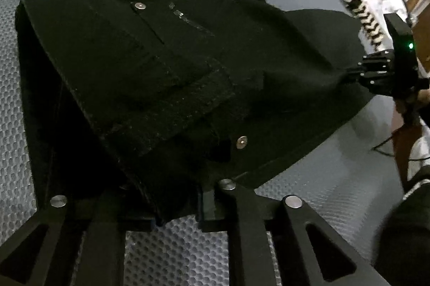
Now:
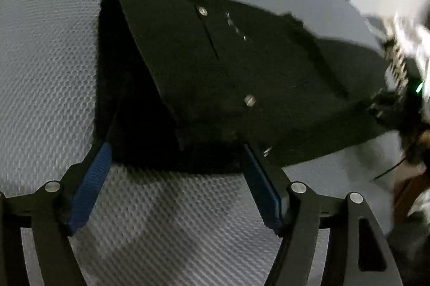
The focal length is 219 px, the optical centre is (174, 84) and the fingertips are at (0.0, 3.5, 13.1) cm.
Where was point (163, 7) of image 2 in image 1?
[83, 11]
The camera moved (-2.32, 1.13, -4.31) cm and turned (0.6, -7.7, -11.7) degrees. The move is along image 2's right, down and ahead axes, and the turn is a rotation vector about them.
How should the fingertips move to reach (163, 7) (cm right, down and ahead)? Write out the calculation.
Same point in image 1: (83, 11)
Lens distortion: too large to triangulate
Estimated depth ≈ 19.2 cm
Right of the camera ≈ -1.1 cm
Down from the camera ≈ -7.1 cm
Offset = (right, down, depth) − fingertips = (-1.1, -7.1, 19.2) − (0.0, 3.5, 13.1) = (-1.1, -10.6, 6.1) cm
Between the fingers? no
